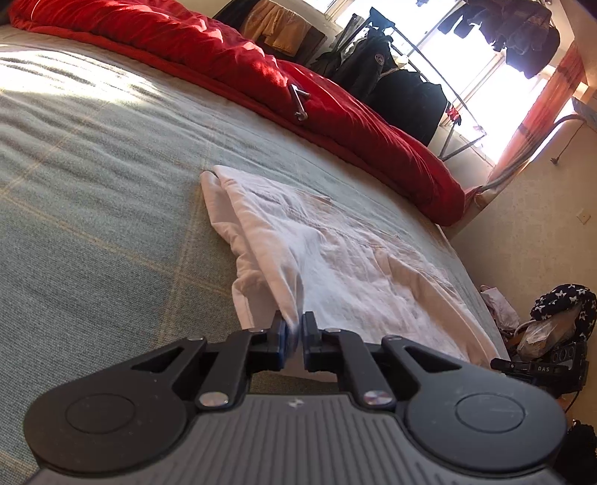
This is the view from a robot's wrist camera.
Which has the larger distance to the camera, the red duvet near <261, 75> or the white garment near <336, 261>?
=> the red duvet
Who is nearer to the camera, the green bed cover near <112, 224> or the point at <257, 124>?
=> the green bed cover near <112, 224>
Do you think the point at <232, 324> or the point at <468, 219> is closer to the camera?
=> the point at <232, 324>
